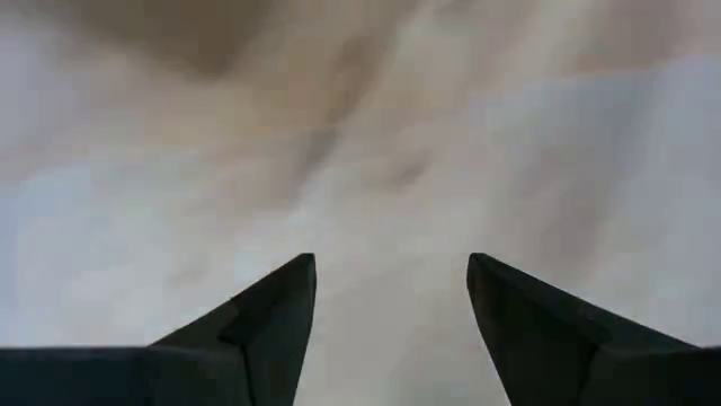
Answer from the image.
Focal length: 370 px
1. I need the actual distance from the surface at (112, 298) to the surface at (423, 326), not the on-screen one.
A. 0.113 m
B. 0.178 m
B
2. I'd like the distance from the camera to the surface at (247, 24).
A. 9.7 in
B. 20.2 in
A
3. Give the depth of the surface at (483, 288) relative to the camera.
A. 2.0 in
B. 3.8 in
B
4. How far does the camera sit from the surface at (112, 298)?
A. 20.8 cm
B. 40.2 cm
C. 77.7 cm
A
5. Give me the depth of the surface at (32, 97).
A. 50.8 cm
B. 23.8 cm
B
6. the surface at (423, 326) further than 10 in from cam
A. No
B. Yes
A
